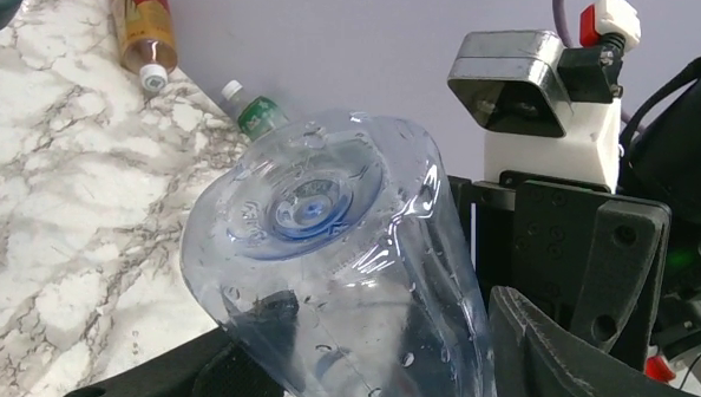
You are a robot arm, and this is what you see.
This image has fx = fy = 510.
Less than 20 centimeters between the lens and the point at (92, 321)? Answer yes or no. No.
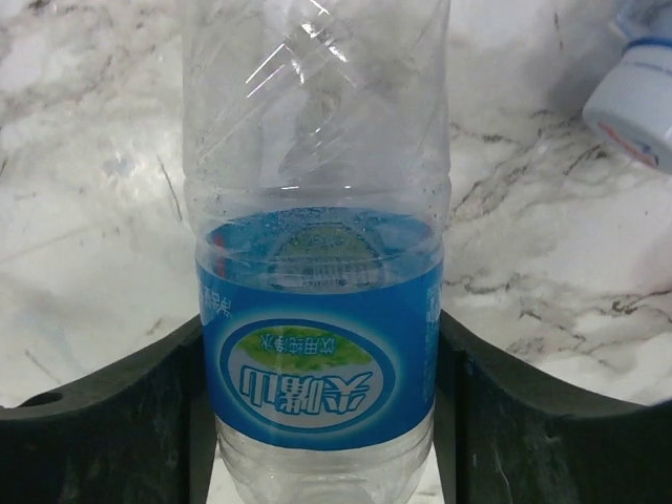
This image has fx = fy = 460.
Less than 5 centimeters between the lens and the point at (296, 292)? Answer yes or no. No.
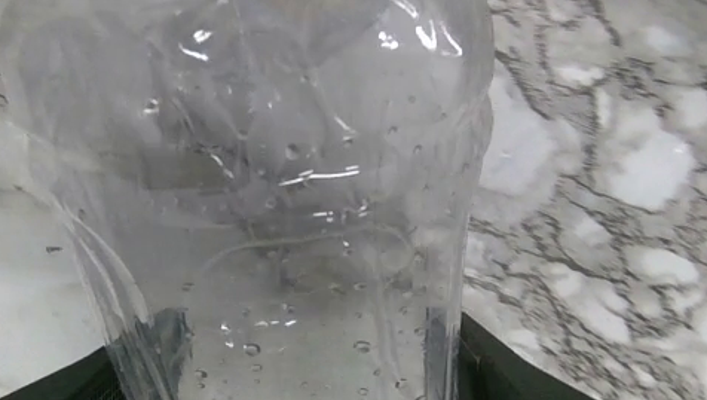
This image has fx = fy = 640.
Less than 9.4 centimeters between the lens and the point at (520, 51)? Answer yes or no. No.
